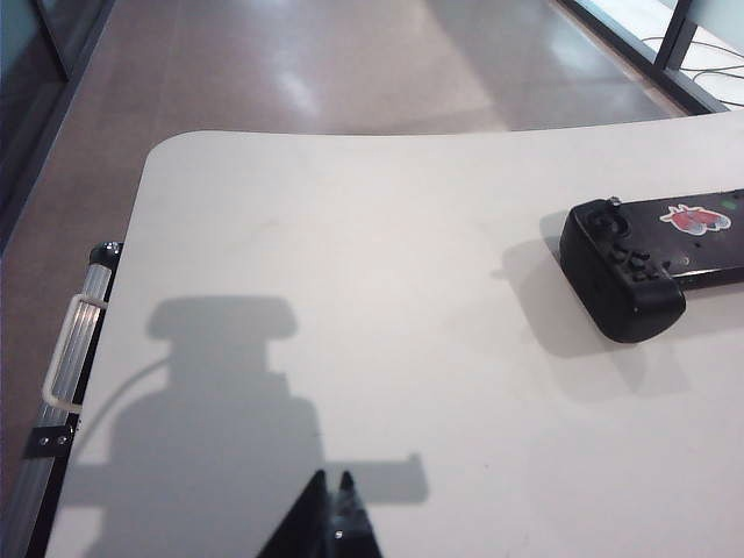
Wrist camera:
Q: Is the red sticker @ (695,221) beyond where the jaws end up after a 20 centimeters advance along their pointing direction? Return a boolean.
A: True
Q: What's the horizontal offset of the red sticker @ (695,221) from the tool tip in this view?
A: Right by 23.8 centimeters.
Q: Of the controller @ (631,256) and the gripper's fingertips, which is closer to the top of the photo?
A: The controller @ (631,256).
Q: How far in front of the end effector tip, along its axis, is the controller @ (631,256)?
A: 24.7 centimeters.
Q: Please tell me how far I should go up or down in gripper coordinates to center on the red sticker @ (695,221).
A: Down by 7.3 centimeters.
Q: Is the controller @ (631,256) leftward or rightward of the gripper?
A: Right.
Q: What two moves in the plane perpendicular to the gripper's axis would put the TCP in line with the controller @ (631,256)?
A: Right by 17.0 centimeters and down by 7.5 centimeters.
